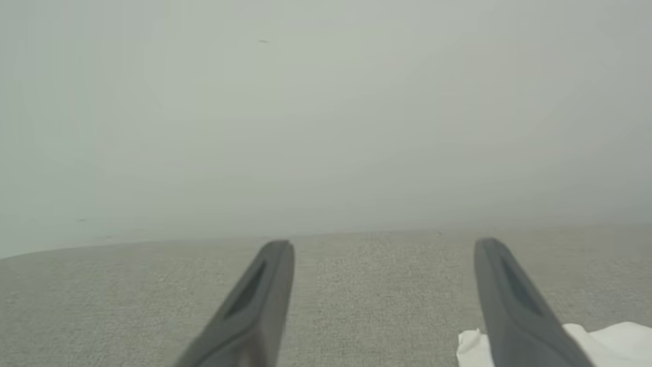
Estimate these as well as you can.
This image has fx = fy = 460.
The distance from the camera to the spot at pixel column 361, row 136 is 24.0 inches.
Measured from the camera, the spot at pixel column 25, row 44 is 23.4 inches away.
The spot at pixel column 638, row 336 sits 10.2 inches from the camera.
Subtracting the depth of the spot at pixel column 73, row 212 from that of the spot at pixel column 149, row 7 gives -4.2 inches.
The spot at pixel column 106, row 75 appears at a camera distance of 23.7 inches.
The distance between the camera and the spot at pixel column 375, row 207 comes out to 25.5 inches.
